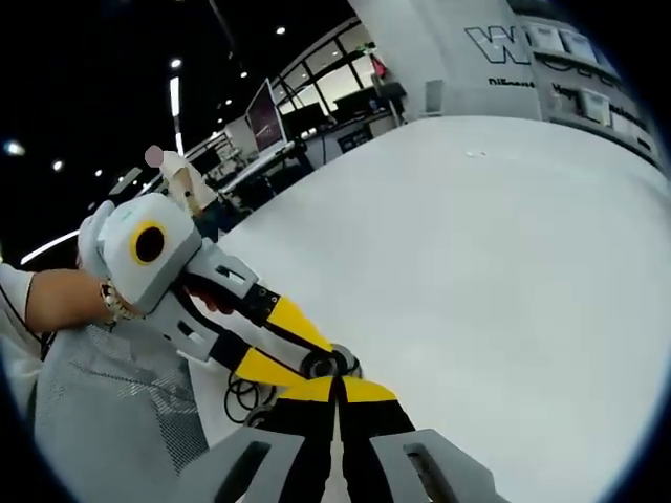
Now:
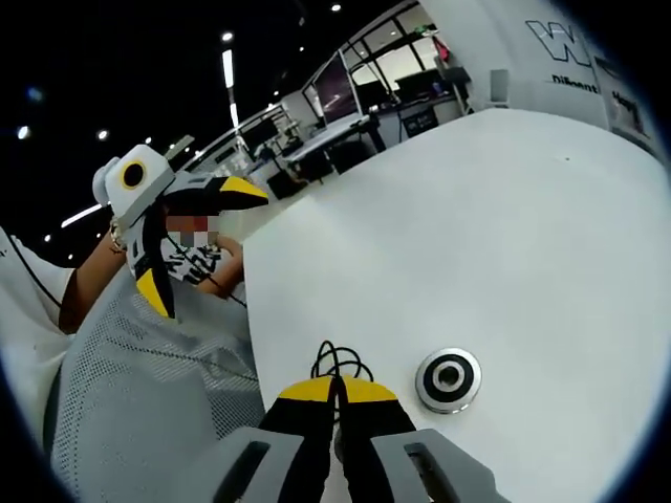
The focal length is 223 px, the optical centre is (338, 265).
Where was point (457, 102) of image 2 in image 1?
[393, 116]
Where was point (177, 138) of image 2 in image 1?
[126, 170]
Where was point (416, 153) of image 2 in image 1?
[335, 172]
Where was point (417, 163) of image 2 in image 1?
[333, 182]
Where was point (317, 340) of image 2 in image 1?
hidden
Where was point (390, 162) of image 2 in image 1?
[311, 185]
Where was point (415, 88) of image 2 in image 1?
[352, 107]
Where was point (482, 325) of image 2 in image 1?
[368, 317]
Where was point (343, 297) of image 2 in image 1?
hidden
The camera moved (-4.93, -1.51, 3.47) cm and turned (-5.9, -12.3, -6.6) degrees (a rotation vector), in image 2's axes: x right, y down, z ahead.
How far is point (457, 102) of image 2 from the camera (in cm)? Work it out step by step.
Same point in image 1: (393, 116)
Lens distortion: too large to triangulate
Depth by eye ≈ 145.5 cm
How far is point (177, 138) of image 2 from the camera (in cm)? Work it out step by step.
Same point in image 1: (126, 170)
Lens distortion: too large to triangulate
Depth by eye ≈ 277.0 cm
